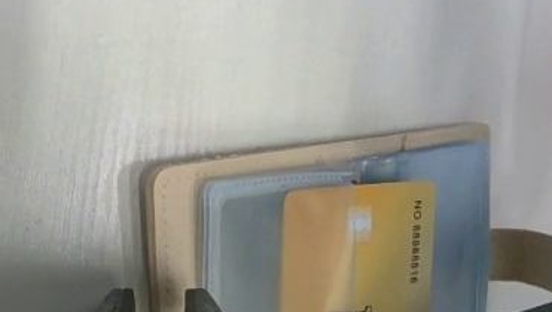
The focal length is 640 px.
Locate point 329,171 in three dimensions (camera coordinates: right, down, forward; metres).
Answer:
(0.014, 0.005, 0.186)

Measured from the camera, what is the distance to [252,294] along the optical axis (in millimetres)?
165

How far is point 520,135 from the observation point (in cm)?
28.8

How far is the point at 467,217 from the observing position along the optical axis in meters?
0.235

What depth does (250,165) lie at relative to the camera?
0.169m

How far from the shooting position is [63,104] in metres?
0.132

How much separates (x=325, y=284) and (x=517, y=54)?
0.152m

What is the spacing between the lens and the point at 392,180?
0.205 metres

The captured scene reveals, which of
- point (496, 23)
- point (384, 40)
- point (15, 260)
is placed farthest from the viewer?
point (496, 23)

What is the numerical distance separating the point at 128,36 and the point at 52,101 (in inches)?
0.96

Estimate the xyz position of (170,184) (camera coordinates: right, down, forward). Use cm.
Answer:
(-2.5, 0.7, 15.0)

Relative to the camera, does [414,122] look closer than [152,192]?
No

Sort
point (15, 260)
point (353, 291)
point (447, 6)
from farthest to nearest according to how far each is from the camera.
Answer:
point (447, 6) > point (353, 291) > point (15, 260)

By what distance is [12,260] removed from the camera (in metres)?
0.124

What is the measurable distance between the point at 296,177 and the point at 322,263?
0.96 inches

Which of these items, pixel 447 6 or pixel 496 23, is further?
pixel 496 23

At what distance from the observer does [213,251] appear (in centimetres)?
15.9

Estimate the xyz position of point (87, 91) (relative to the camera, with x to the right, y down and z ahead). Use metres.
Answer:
(-0.041, -0.014, 0.137)

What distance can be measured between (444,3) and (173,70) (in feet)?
0.400

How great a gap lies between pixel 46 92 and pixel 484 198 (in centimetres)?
17.0

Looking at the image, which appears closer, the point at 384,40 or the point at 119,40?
the point at 119,40

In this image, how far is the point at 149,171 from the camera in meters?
0.149

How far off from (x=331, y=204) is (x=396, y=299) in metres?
0.038
